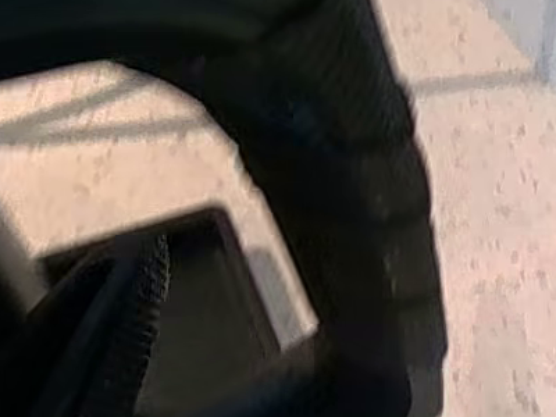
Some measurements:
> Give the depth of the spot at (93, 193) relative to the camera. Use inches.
11.3
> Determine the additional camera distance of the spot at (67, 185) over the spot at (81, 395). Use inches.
7.8
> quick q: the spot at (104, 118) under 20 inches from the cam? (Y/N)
Y
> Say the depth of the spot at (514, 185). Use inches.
11.5
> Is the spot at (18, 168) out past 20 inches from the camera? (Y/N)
N
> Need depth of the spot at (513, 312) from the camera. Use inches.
10.3
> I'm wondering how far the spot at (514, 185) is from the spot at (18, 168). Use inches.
6.2
